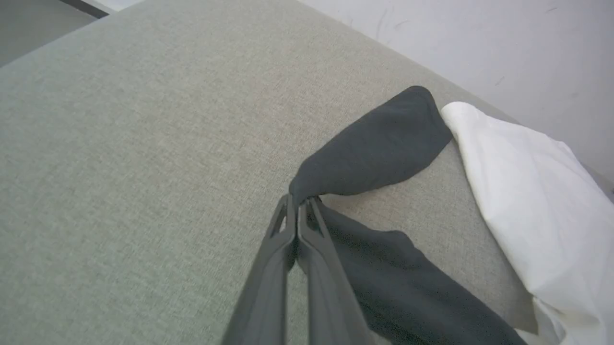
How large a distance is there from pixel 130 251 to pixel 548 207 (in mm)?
321

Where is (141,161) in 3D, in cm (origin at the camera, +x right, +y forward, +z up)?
(-11.3, 16.1, 0.3)

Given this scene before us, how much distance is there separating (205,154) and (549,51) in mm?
583

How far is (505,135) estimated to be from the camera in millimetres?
269

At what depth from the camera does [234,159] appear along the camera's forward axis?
0.572 feet

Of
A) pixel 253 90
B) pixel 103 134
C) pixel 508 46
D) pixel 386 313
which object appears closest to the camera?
pixel 386 313

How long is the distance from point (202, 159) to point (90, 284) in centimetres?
9.3

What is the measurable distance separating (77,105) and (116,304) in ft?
0.50

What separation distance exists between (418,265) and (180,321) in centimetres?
14.4

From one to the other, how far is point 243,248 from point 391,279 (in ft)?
0.31

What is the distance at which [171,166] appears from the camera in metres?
0.16

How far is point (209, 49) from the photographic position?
238 mm

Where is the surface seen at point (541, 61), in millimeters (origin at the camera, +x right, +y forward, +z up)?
(430, 405, 190)

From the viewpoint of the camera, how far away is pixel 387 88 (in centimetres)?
27.7

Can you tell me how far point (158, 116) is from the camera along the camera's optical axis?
181 millimetres

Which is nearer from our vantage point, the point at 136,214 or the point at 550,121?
the point at 136,214

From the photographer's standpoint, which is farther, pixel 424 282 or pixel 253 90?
pixel 253 90

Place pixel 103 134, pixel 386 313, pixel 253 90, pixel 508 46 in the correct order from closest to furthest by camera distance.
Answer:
pixel 386 313, pixel 103 134, pixel 253 90, pixel 508 46

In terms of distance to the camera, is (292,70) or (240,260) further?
(292,70)

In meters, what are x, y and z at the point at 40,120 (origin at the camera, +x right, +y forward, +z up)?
(-0.193, 0.162, 0.033)

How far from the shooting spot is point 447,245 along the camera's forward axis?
0.576 feet

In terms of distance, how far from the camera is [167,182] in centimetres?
15.7

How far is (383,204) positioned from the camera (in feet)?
0.59
